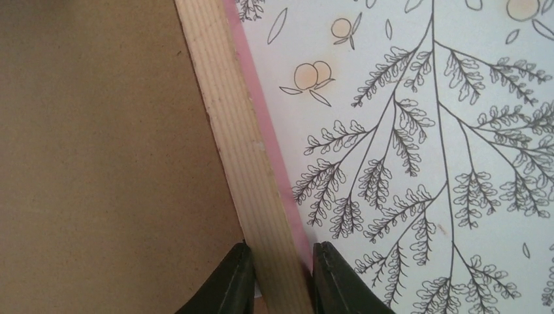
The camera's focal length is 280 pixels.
I want to know how far the surface at 8,112 is from the camera. [centimeters]
~12.5 centimeters.

I need to know: is the surface at 494,210 over 20 centimeters from the camera? Return a boolean.
False

Is the surface at 464,123 less than 4 centimeters away from where the picture was taken? Return a boolean.
False

Quick one: depth of the surface at 509,114? [centimeters]
~9.0 centimeters.

Depth to the surface at 445,114, please. [centimeters]
~9.4 centimeters.

Distance, the surface at 8,112 to the surface at 494,210? [centimeters]
~19.8 centimeters.

